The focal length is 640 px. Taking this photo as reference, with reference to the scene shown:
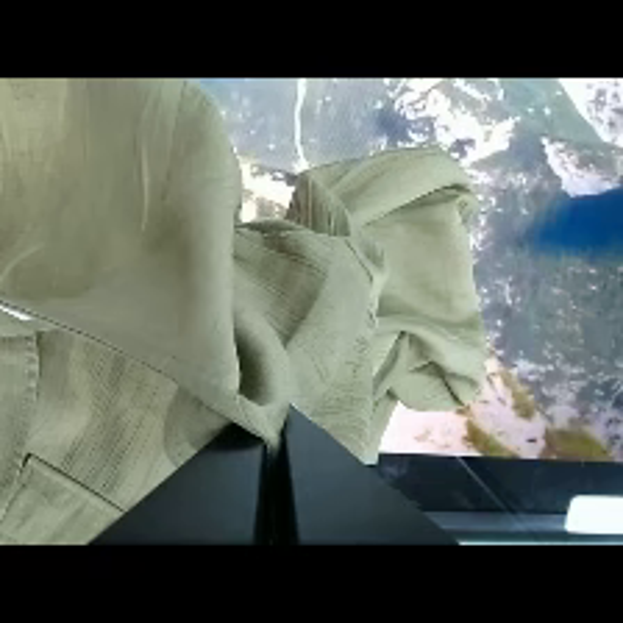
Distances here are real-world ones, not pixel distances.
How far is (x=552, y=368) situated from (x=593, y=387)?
0.038m

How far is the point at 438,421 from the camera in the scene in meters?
0.434

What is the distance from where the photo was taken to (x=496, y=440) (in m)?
0.447

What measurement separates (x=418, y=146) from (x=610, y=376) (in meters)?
0.217

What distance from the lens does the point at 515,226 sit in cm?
40.4

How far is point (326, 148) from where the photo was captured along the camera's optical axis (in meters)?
0.372

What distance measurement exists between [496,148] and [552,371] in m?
0.157

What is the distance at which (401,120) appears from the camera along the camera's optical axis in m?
0.374

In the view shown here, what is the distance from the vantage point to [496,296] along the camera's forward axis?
1.363 ft

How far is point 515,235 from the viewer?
40.6 centimetres

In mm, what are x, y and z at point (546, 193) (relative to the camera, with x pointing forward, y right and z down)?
(401, 174, -96)

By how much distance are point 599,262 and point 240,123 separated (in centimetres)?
25.1

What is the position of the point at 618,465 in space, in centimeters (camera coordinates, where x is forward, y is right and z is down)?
(46.6, 25.4, 8.8)

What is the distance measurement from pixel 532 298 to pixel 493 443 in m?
0.104

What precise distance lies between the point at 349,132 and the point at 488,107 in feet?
0.284

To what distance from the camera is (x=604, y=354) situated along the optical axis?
44.2 centimetres

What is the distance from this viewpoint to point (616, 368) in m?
0.447

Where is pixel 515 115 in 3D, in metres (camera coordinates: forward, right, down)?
(0.385, 0.148, -0.139)
